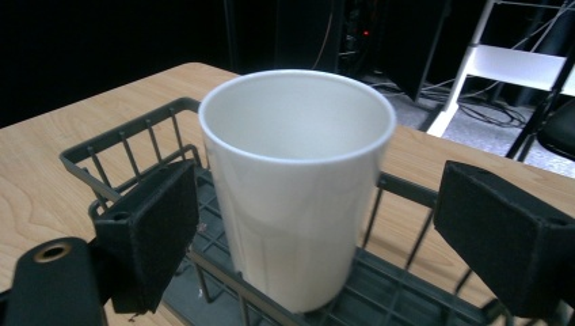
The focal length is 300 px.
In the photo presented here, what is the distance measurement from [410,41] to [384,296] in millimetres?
1627

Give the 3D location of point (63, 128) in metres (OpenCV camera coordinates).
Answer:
(-0.289, -0.044, 0.377)

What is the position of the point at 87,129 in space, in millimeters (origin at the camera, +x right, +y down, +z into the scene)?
(-256, -42, 376)

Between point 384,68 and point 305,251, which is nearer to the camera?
point 305,251

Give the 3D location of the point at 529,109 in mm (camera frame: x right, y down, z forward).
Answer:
(1393, -306, 1679)

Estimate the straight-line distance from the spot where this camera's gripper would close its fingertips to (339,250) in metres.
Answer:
0.034

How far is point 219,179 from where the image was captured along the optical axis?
10.4 centimetres

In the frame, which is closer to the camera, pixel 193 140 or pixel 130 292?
pixel 130 292

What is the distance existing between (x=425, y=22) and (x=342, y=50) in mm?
454

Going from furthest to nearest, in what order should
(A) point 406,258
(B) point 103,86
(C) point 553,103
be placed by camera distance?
(B) point 103,86 > (C) point 553,103 > (A) point 406,258

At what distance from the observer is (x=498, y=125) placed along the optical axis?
5.098 feet

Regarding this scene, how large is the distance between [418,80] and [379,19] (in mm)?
573

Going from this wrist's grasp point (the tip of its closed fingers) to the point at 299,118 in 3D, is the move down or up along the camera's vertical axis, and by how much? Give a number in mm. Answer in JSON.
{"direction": "up", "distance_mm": 29}

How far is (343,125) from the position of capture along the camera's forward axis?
14.1 cm

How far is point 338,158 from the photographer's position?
0.086m

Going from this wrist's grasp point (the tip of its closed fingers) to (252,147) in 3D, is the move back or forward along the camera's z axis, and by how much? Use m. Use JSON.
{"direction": "forward", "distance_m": 0.038}

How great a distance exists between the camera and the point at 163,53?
1.205 metres

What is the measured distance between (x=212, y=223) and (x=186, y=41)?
1245 millimetres

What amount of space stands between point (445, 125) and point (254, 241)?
5.414 ft

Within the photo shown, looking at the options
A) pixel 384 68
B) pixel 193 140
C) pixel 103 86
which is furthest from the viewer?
pixel 384 68

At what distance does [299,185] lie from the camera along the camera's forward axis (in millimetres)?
90

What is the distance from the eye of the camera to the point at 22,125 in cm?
38.0

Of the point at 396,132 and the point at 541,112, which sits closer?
the point at 396,132

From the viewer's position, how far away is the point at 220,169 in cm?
9.3

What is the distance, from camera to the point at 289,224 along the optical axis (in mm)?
103

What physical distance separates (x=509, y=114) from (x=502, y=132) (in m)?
0.234

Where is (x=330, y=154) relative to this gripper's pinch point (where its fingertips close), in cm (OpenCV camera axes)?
(1.4, -1.1, 4.0)
